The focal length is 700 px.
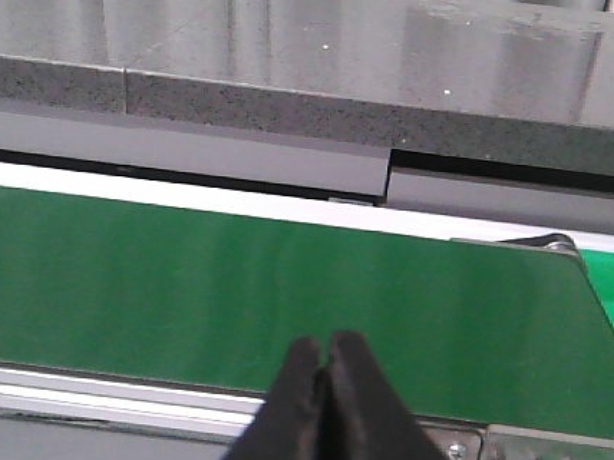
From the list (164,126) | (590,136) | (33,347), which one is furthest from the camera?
(164,126)

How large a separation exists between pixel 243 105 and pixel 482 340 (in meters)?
0.307

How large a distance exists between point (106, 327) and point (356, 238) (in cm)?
15.1

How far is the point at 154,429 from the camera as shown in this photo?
29.5 cm

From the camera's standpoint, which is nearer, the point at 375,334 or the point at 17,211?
the point at 375,334

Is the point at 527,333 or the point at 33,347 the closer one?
the point at 33,347

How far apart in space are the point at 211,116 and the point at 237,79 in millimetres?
37

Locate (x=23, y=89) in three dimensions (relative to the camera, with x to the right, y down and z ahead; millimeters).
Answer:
(-227, -113, 569)

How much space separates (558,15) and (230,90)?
0.663m

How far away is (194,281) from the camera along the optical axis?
1.153 ft

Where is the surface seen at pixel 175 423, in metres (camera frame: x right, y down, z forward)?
(-0.053, 0.077, 0.290)

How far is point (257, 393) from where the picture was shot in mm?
285

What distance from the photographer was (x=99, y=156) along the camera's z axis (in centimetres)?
60.4

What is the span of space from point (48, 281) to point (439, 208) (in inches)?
14.21

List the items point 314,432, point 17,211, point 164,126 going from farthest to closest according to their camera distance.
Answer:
point 164,126, point 17,211, point 314,432

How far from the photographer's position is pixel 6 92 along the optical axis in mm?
572

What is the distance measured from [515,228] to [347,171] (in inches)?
5.86

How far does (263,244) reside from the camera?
1.276 ft

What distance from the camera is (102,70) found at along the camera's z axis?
557 mm

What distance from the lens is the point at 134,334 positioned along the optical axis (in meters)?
0.310

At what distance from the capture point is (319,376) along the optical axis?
97mm

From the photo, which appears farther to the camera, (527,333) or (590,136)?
(590,136)

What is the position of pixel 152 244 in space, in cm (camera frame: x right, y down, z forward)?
(-8.2, 0.7, 37.9)
